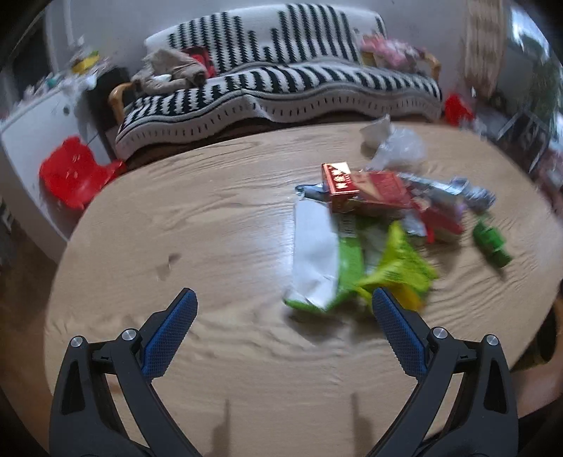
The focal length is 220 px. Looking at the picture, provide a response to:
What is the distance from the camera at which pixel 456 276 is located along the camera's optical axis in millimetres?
188

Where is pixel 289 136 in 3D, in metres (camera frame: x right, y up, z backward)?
(0.013, 0.184, -0.408)

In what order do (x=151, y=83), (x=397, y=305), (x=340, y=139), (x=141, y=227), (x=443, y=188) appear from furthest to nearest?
1. (x=151, y=83)
2. (x=340, y=139)
3. (x=141, y=227)
4. (x=443, y=188)
5. (x=397, y=305)

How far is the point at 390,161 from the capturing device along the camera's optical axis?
0.295 m

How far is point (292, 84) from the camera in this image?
0.720 meters

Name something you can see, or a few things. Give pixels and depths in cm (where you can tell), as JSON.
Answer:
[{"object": "clear plastic bag", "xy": [393, 148]}, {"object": "yellow popcorn bag", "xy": [397, 271], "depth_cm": 15.3}, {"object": "red box", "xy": [362, 190], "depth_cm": 20.0}]

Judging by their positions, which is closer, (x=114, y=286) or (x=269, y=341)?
(x=269, y=341)

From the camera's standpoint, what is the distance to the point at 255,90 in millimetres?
707

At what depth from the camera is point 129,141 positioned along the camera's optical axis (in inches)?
27.78

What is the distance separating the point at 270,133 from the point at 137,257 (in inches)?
13.64

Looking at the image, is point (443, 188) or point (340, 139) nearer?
point (443, 188)

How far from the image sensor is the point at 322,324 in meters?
0.180

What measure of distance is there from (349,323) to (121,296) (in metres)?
0.265

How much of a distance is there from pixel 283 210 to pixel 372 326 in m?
0.174

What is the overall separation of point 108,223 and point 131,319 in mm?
213

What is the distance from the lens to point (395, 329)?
0.078 m

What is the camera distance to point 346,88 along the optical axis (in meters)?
0.727

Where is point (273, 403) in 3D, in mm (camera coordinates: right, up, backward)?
(-8, -146, -136)
